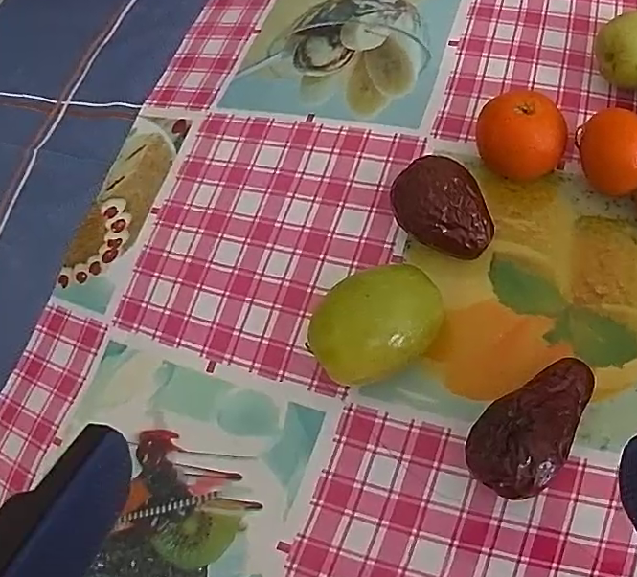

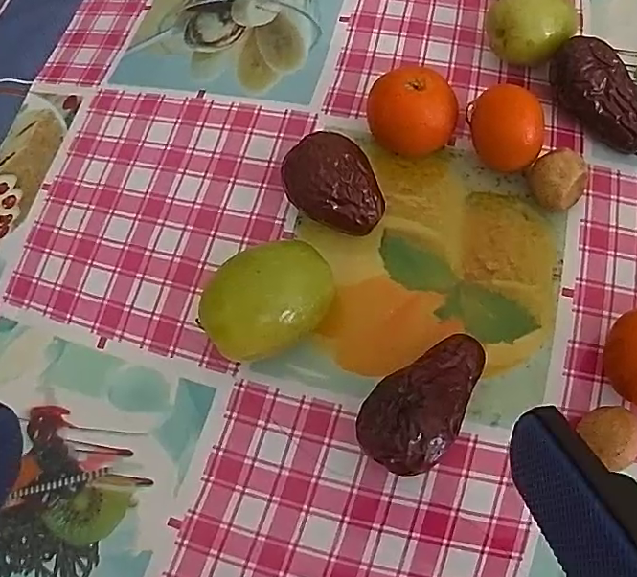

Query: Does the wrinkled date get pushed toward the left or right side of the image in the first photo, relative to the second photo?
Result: right
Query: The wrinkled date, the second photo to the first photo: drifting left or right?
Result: right
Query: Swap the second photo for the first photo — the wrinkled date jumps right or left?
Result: right
